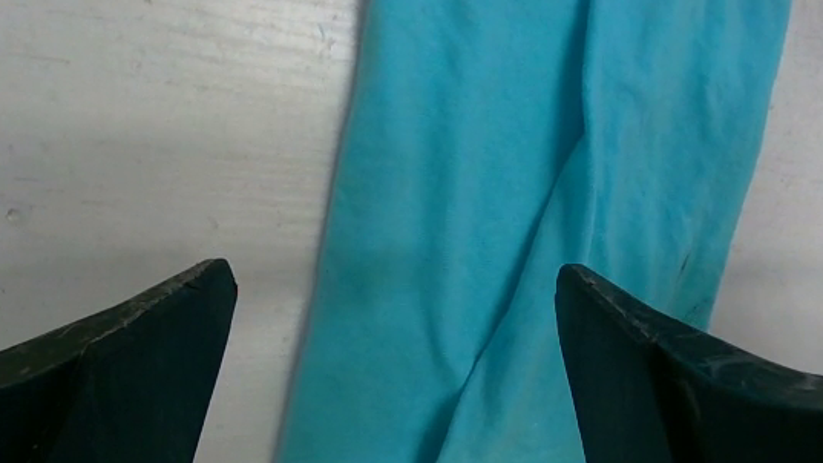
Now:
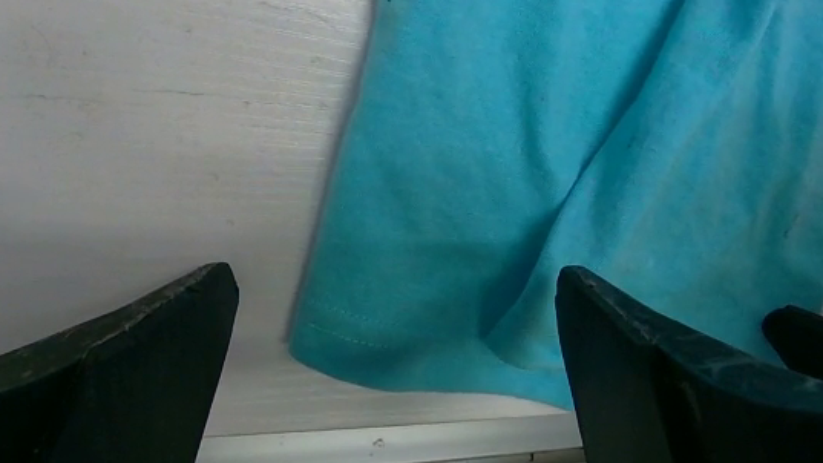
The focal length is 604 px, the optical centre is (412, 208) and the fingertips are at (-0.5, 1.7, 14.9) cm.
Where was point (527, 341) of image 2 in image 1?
out of view
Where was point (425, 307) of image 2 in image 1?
out of view
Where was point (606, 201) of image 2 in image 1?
[491, 386]
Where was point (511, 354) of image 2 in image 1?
out of view
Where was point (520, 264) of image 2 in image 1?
[434, 437]
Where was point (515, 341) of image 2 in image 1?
out of view
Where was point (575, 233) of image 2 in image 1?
[472, 412]
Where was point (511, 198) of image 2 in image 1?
[425, 388]
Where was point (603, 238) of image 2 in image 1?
[491, 414]
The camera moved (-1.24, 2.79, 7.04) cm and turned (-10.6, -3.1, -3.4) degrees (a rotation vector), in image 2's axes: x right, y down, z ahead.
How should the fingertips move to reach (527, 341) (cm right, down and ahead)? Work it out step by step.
Match in image 1: out of view, so can't triangulate
Depth by eye: about 16.5 cm
Right of the camera = (x - centre x) * depth / focal length = (527 - 412) * 16.5 / 604 = 3.1 cm
Down from the camera = (y - centre y) * depth / focal length = (341 - 208) * 16.5 / 604 = 3.6 cm
From the fingertips = (right, down, depth) - fingertips = (3.1, 3.6, 16.5) - (-0.5, 1.7, 14.9) = (3.6, 1.9, 1.6) cm
Between the fingers? no
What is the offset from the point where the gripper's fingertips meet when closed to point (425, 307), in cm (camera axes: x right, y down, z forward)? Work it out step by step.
Match in image 1: out of view, so can't triangulate
Depth by eye: about 16.4 cm
Right of the camera = (x - centre x) * depth / focal length = (425 - 412) * 16.4 / 604 = 0.4 cm
Down from the camera = (y - centre y) * depth / focal length = (307 - 208) * 16.4 / 604 = 2.7 cm
From the fingertips = (right, down, depth) - fingertips = (0.4, 2.7, 16.4) - (-0.5, 1.7, 14.9) = (0.9, 1.0, 1.5) cm
Between the fingers? maybe
